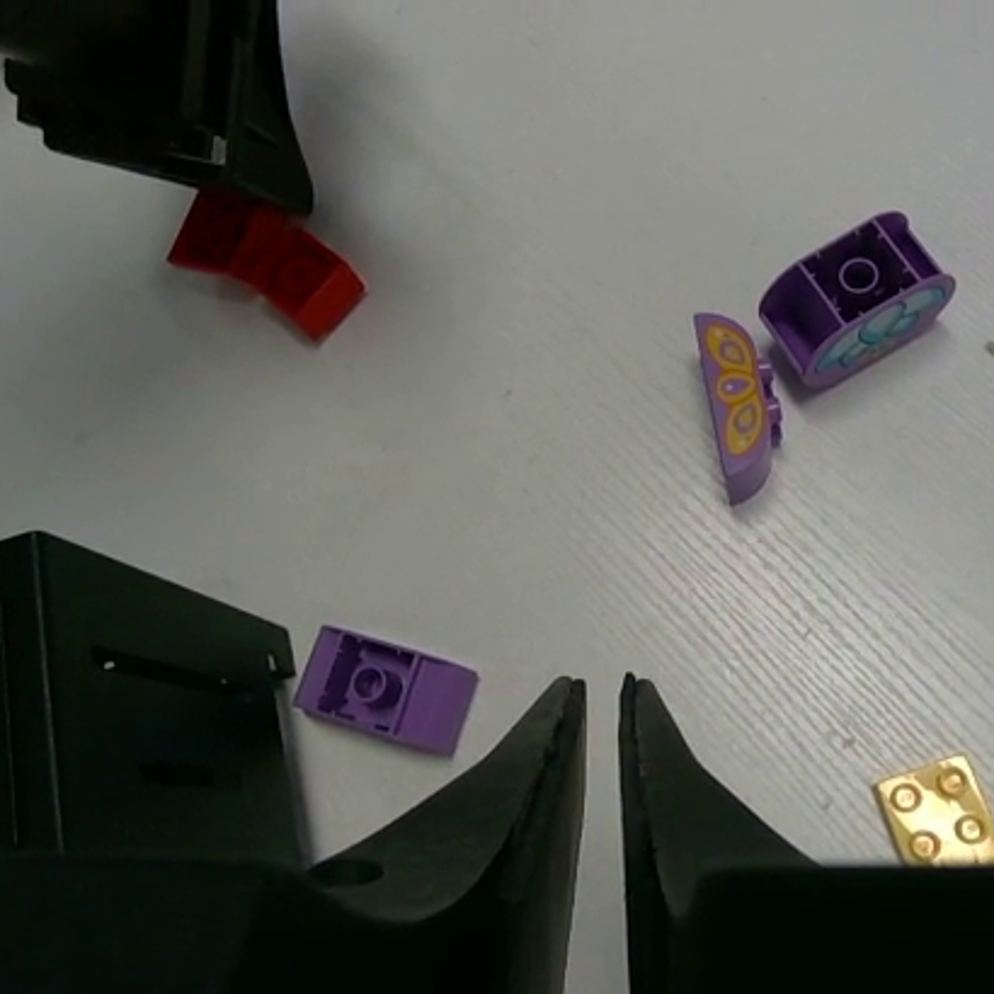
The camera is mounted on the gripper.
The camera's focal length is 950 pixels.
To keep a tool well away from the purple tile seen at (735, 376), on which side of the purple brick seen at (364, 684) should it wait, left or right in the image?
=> left
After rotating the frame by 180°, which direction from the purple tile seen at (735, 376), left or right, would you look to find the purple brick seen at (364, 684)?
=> right
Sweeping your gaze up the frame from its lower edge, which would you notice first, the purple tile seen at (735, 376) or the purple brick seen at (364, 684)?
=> the purple brick
